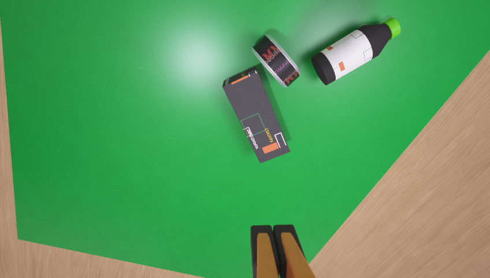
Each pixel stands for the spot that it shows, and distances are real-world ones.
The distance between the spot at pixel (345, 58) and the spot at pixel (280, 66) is 11 centimetres.
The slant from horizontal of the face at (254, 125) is 0°.
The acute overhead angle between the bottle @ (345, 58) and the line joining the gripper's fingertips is 32°.
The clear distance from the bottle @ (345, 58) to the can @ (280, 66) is 3 centimetres.
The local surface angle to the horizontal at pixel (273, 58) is 21°.
